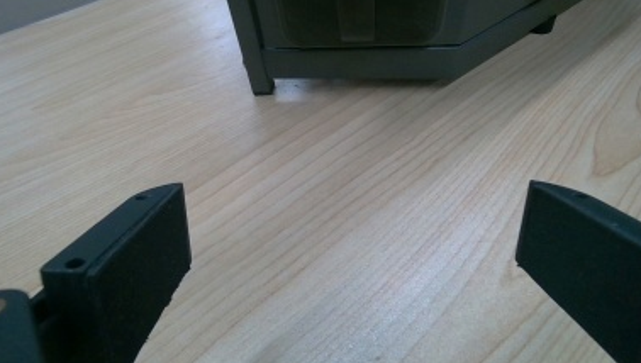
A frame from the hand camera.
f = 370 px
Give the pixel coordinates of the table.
(360, 226)
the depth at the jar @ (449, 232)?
This image doesn't seem to have a jar in it.
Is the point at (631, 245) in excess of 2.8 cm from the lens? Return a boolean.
True
